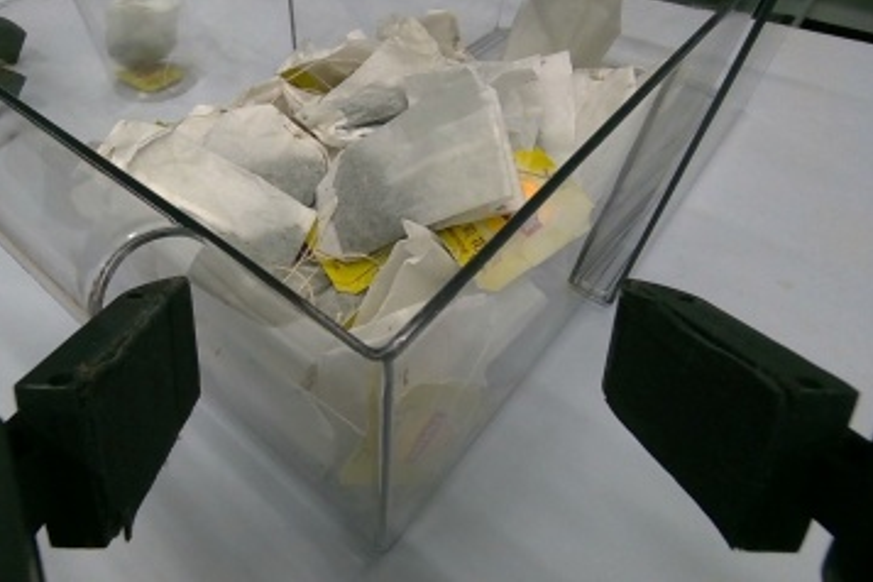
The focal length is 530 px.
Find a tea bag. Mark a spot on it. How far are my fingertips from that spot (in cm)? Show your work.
Where the fingertips would meet: at (400, 319), depth ~ 11.2 cm
Tea bag: at (563, 23), depth ~ 16.2 cm
Ahead = object depth - fingertip depth = 16.2 - 11.2 = 5.0 cm
Right of the fingertips ~ 5.4 cm
Down from the fingertips ~ -8.8 cm
Total distance = sqrt(ahead**2 + right**2 + down**2) = sqrt(5.0**2 + 5.4**2 + (-8.8)**2) = 11.5 cm
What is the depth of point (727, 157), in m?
0.26
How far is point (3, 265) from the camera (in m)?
0.21
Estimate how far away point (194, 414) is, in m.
0.17
